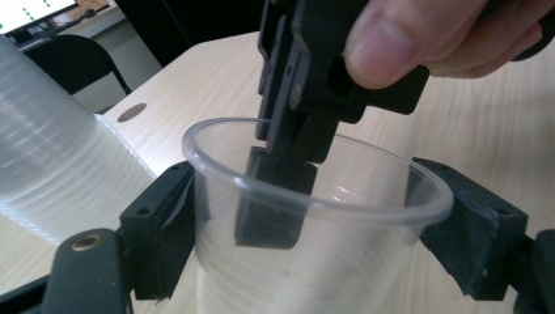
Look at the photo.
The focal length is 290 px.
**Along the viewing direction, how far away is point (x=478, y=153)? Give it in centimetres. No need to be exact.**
I'd say 18 centimetres.

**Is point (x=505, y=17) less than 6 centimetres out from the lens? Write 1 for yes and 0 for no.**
0

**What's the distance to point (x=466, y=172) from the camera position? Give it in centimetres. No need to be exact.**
About 17 centimetres from the camera.

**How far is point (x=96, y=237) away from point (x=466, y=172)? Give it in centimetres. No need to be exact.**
Estimated: 19 centimetres.

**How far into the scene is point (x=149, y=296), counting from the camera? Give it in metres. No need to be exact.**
Looks like 0.07 metres.

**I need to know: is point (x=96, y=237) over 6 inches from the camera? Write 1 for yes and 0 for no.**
0

